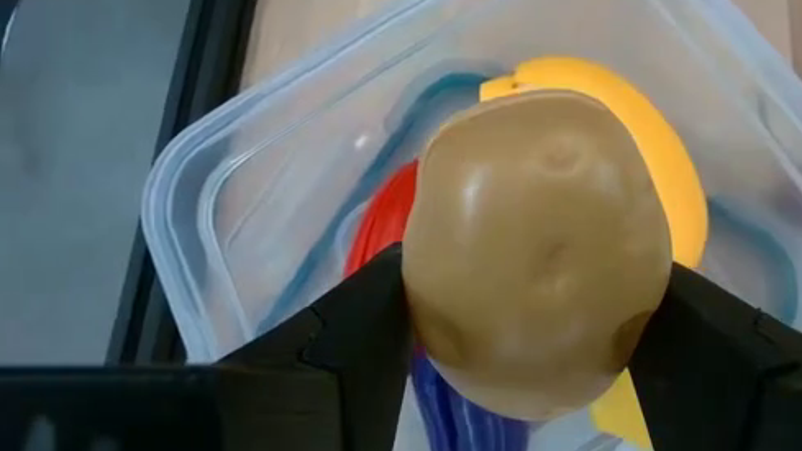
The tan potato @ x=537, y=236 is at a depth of 7.5 centimetres.
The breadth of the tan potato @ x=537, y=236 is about 4.1 centimetres.
